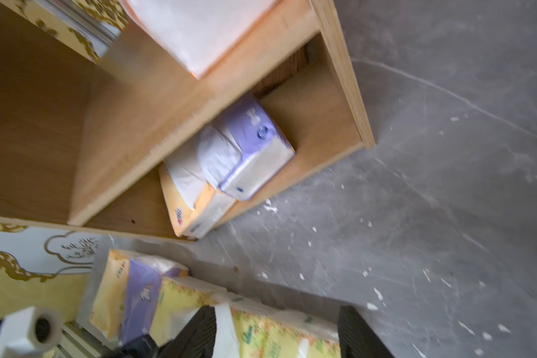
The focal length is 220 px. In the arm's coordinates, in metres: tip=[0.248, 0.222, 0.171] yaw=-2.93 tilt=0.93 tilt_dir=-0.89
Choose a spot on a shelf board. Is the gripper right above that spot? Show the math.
Shelf board: pixel (151, 106)
Where the gripper would land: (356, 292)
Offset right in the image ≈ -0.137 m
Offset up in the image ≈ 0.158 m
Image right, in the arm's axes = (cos(yaw), sin(yaw)) = (cos(-2.93), sin(-2.93)) = (-0.978, -0.210)
Image up, in the arm's axes = (-sin(yaw), cos(yaw)) = (0.210, -0.978)
Move = offset right × image right + offset up × image up = -0.137 × (-0.978, -0.210) + 0.158 × (0.210, -0.978) = (0.167, -0.126) m
Target = tip + move = (0.248, 0.222) + (0.167, -0.126) = (0.415, 0.096) m
Distance to move = √(0.167² + (-0.126)²) = 0.209 m
Lined up (within 0.02 m)? 0.209 ≥ 0.02, so no
